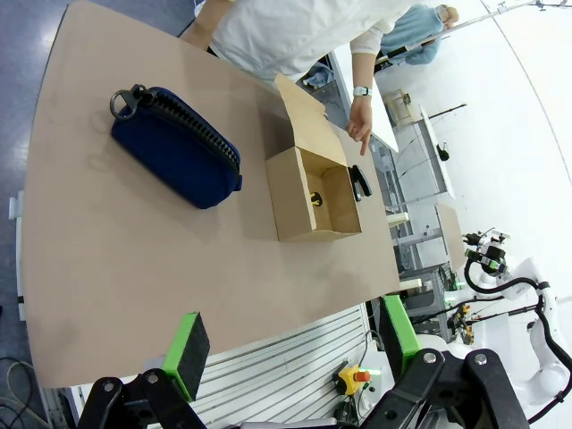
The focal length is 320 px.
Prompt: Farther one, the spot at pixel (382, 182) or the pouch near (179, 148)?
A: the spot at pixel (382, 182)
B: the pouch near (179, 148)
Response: A

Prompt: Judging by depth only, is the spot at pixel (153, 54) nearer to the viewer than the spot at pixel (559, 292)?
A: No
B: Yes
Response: B

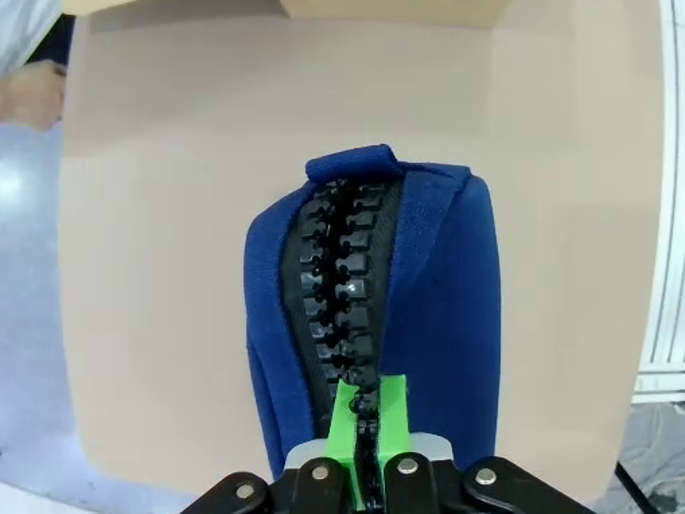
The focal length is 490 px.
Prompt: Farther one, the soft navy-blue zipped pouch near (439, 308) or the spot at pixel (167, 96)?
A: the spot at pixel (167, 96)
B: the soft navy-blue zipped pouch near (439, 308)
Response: A

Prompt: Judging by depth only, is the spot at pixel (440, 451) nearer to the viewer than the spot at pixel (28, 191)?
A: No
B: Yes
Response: B

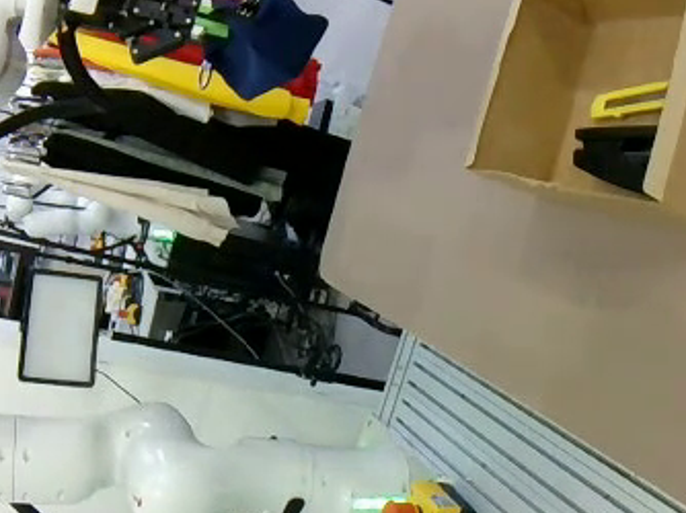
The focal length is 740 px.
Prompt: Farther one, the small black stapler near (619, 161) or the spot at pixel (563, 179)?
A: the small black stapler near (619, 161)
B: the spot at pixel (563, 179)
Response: B

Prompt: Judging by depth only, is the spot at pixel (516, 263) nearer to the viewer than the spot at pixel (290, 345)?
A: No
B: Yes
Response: B

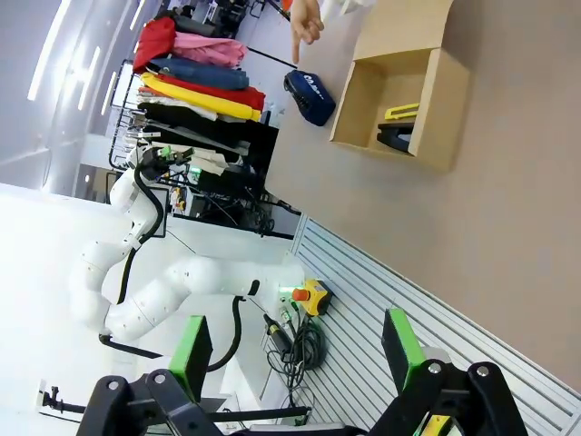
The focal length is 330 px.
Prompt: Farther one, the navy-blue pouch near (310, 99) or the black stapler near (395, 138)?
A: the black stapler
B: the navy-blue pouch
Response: B

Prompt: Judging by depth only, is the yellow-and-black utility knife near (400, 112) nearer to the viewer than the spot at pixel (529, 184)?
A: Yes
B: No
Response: B

